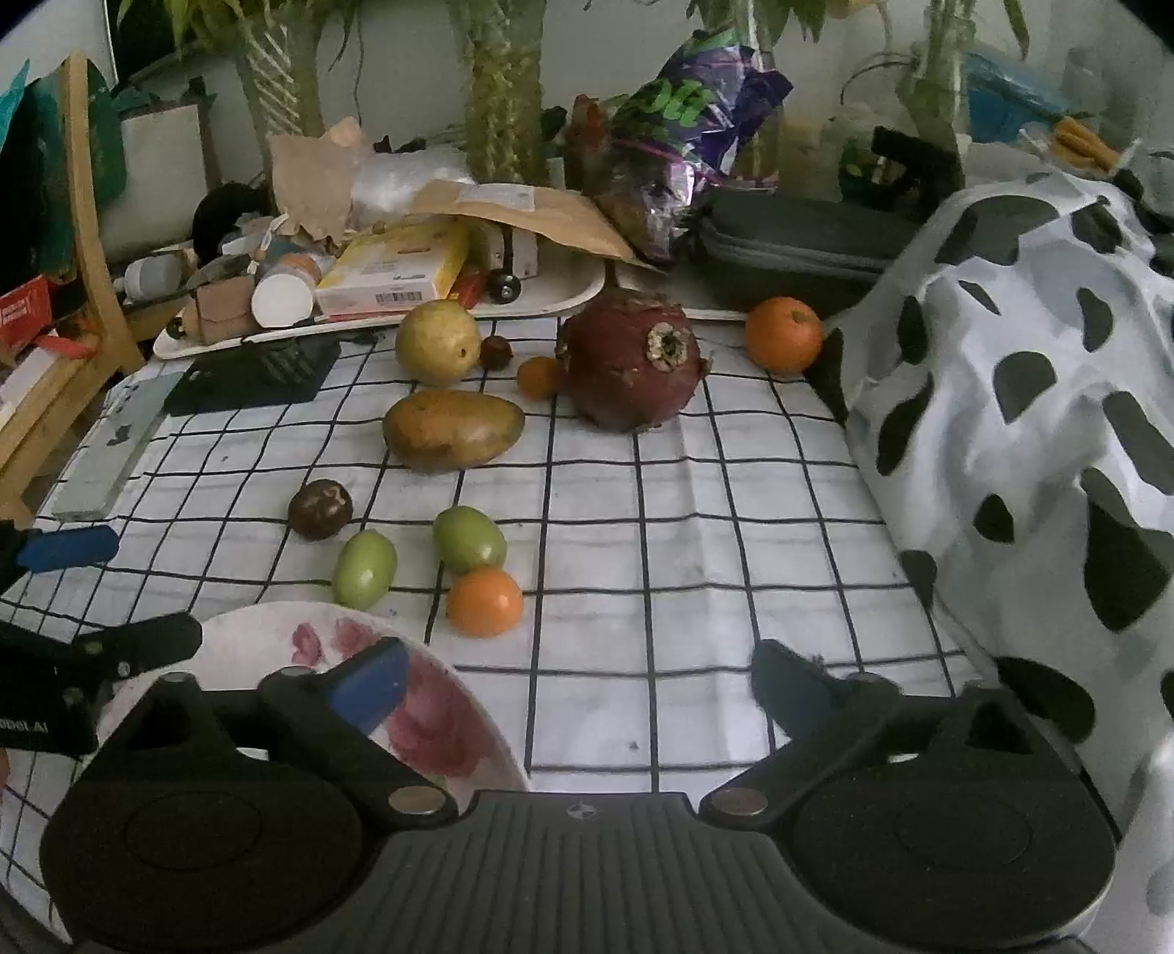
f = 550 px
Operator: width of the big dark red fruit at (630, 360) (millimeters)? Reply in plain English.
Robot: A gripper closing on the big dark red fruit at (630, 360) needs an opening of about 78 mm.
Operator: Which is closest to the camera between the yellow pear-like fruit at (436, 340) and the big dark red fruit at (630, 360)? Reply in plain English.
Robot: Measured from the camera, the closer of the yellow pear-like fruit at (436, 340) and the big dark red fruit at (630, 360) is the big dark red fruit.
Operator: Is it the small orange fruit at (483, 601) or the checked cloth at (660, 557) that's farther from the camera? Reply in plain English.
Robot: Comparing the small orange fruit at (483, 601) with the checked cloth at (660, 557), the object at greater depth is the checked cloth.
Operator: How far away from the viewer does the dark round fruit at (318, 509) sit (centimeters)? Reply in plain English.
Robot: From where the picture was taken, the dark round fruit at (318, 509) is about 24.8 cm away.
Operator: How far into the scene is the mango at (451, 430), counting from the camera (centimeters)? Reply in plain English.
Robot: Measured from the camera, the mango at (451, 430) is 26.2 cm away.
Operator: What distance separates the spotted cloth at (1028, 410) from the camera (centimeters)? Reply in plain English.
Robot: The distance between the lens and the spotted cloth at (1028, 410) is 21.6 cm.
